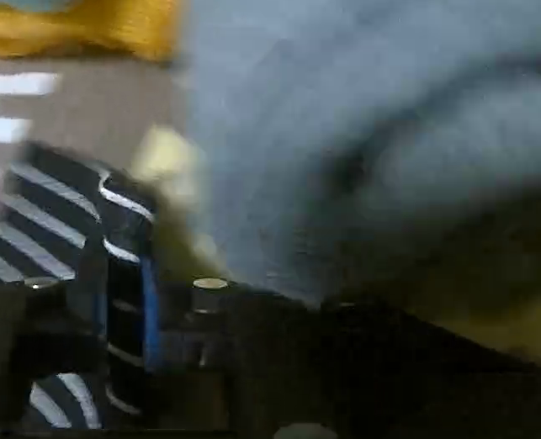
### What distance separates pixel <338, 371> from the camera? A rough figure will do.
Around 3 inches.

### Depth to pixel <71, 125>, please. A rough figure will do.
Looks like 7 inches.

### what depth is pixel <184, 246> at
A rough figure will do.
Close to 6 inches.

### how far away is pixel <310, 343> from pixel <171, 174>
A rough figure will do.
Around 3 inches, point to point.

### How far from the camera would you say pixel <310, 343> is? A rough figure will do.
Somewhere near 3 inches.

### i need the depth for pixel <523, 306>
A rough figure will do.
I'd say 4 inches.

